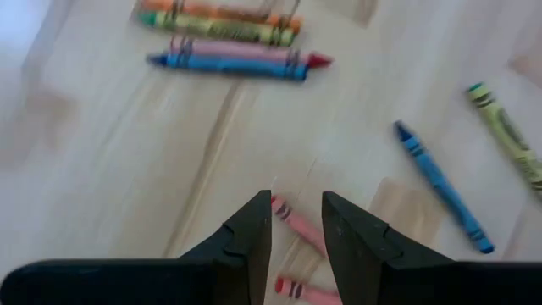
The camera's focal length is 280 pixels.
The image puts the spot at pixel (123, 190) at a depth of 157 millimeters.
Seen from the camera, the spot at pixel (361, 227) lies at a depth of 74 millimeters.
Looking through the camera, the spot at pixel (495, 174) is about 165 millimeters away.
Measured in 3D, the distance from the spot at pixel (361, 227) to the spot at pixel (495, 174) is 144 millimeters.
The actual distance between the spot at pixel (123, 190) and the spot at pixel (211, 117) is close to 66 millimeters.
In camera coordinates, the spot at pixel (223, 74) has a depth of 160 millimeters.
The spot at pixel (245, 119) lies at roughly 160 millimeters from the camera.
